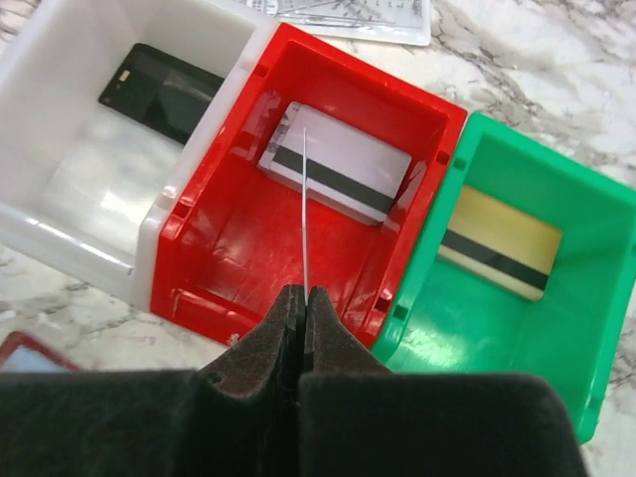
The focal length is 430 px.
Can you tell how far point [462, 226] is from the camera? about 11.6 in
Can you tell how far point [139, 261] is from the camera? about 9.1 in
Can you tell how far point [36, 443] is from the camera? about 1.2 in
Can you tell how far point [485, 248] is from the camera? about 11.6 in
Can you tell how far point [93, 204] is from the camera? about 11.5 in
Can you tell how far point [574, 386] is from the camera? about 8.9 in
